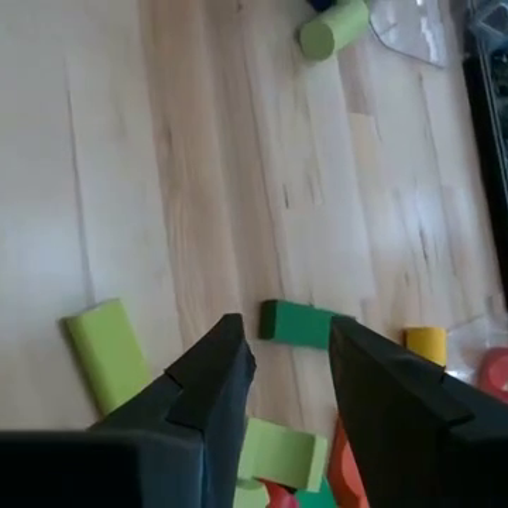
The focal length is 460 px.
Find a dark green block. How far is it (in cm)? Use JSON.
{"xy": [294, 323], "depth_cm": 27.7}
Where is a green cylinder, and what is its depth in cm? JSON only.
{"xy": [335, 28], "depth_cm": 32.4}
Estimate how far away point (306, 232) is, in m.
0.317
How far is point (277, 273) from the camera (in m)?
0.293
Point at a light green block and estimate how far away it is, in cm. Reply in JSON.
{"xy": [112, 360], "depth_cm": 20.3}
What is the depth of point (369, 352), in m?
0.083
